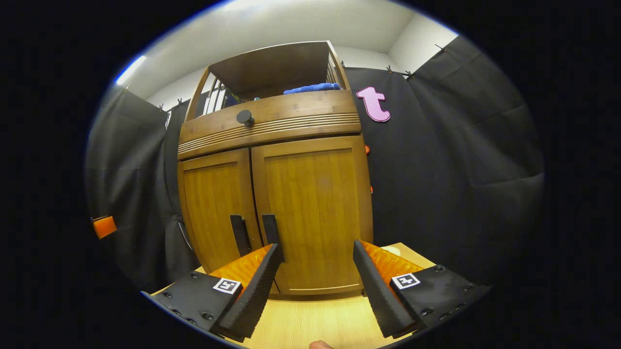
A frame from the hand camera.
### Between the spot at pixel <236, 279> and the spot at pixel <308, 211>, which is nearer the lens?
spot at pixel <236, 279>

### is the spot at pixel <440, 182> further away than 130 cm from cam
Yes or no?
No.

### How far back from the lens is the spot at pixel <273, 215> in centimetres? Just the number.
33.2

### How far does the spot at pixel <344, 106> sit from the spot at pixel <223, 128> in centimetres? Just the number.
33.3

### Report the depth value at the spot at pixel <295, 72>. Use centimetres. Just the number.
65.3

### The spot at pixel <223, 128> is how far from the camera in centimetres? Just the number.
36.0

### If I'm looking through this camera, how far away is the spot at pixel <344, 106> in centimetres? Just the number.
36.1

